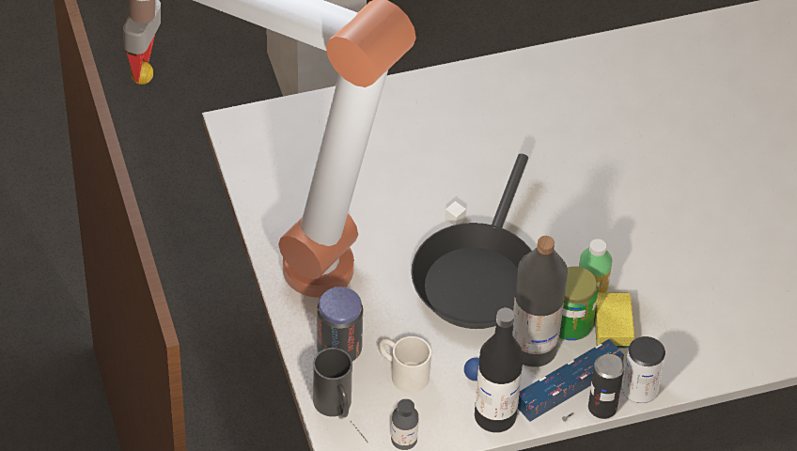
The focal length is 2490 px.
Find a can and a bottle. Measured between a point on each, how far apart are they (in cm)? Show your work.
Can: at (643, 369), depth ≈ 441.2 cm
Bottle: at (499, 377), depth ≈ 431.4 cm
Difference across the image ≈ 25.9 cm
Depth difference = 441.2 - 431.4 = 9.8 cm
Total distance = √(difference across the image² + depth difference²) = √(25.9² + 9.8²) = 27.7 cm
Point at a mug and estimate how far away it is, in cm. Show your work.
Location: (409, 363)
Edges: (403, 338), (410, 392)
Size in pixels = √((410 - 403)² + (392 - 338)²) = 54 px
Physical size ≈ 9.8 cm
Depth = focal length · physical size / size in pixels = 2490 · 9.8 / 54 = 451.9 cm
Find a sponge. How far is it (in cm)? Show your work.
Location: (614, 318)
Edges: (595, 320), (632, 320)
Size in pixels = 632 - 595 = 37 px
Physical size ≈ 6.9 cm
Depth = focal length · physical size / size in pixels = 2490 · 6.9 / 37 = 464.4 cm
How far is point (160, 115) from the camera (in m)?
5.834
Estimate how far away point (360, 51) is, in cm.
402.0
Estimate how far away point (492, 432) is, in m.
4.447
